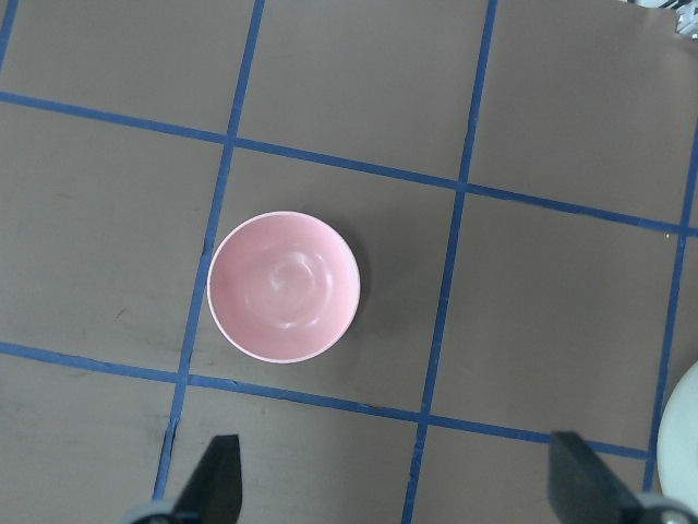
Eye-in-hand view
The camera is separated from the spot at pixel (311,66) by 516 mm.
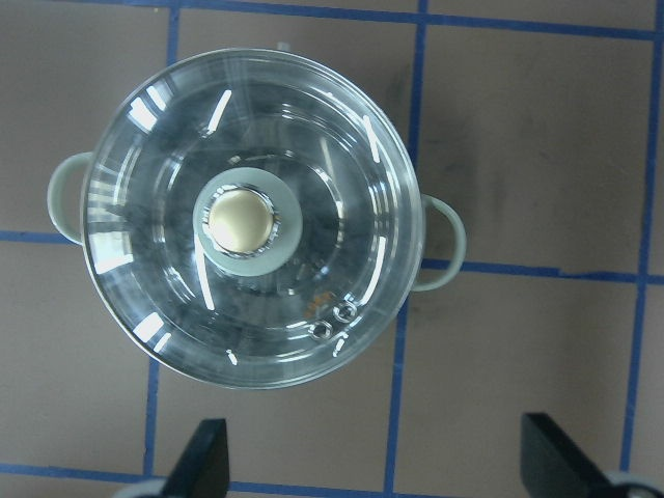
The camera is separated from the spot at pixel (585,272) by 481 mm.
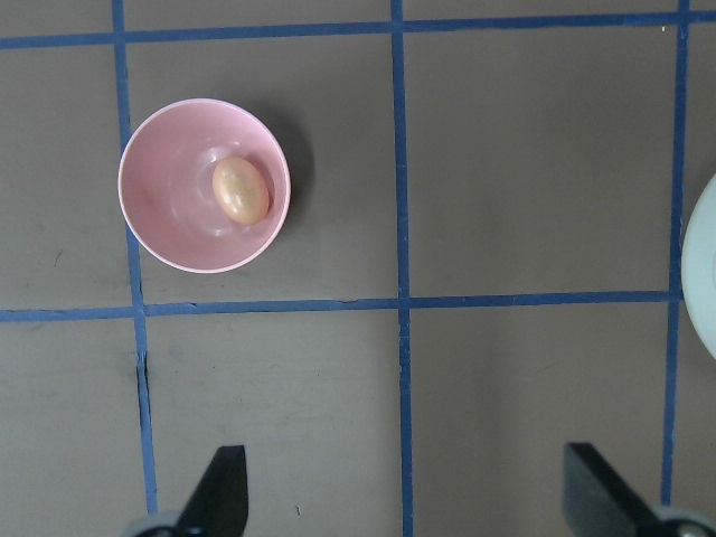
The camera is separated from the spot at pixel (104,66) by 448 mm.
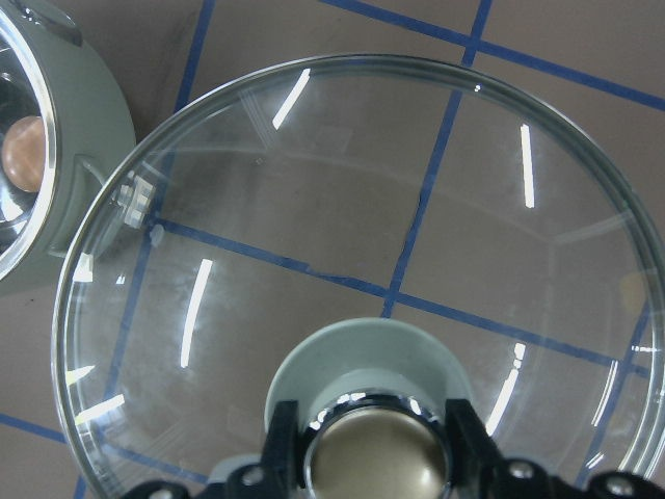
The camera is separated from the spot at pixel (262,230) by 441 mm.
